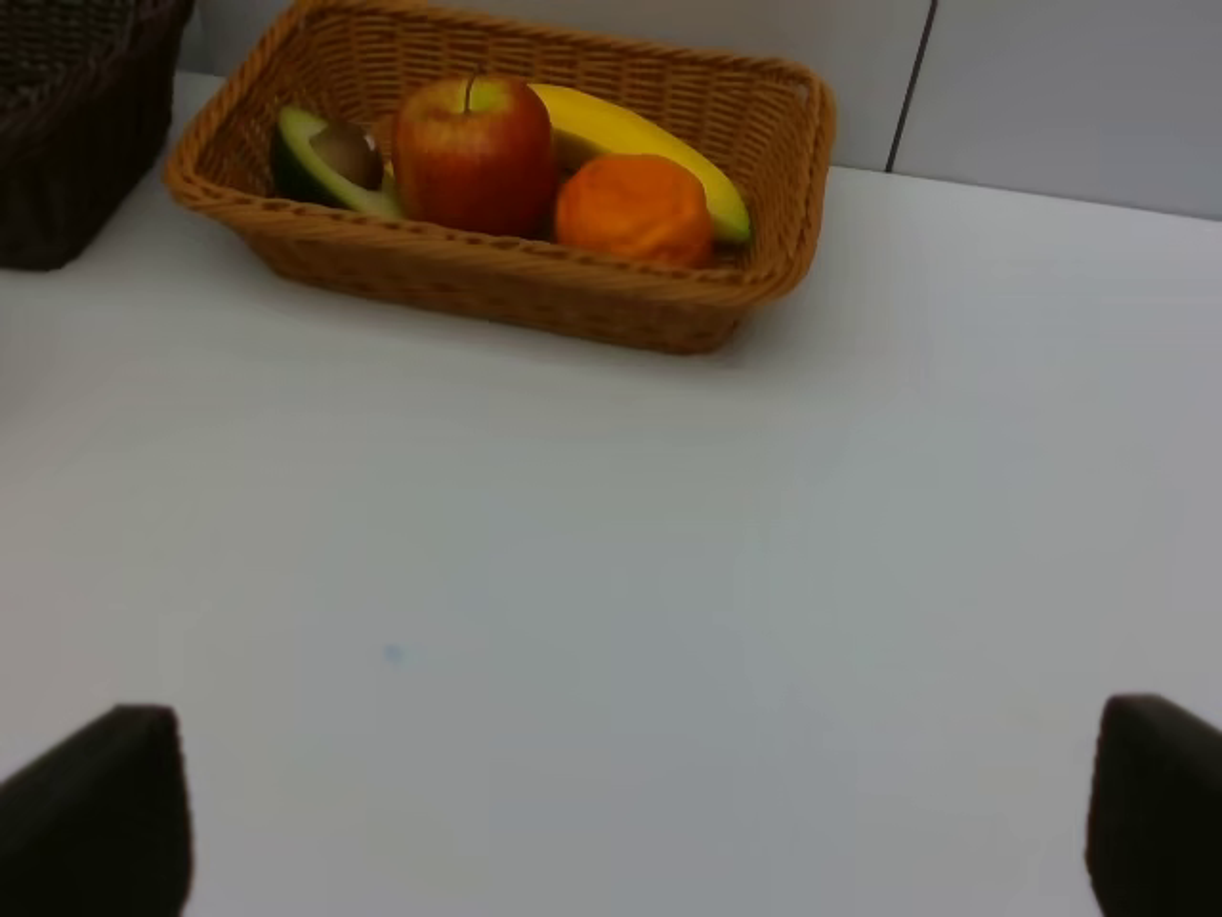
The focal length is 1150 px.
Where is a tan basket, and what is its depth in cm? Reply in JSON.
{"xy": [499, 287], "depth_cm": 53.1}
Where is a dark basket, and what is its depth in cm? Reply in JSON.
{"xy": [77, 115], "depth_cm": 52.3}
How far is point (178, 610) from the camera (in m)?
0.45
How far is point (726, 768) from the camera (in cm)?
41.3
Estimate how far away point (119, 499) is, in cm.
48.2
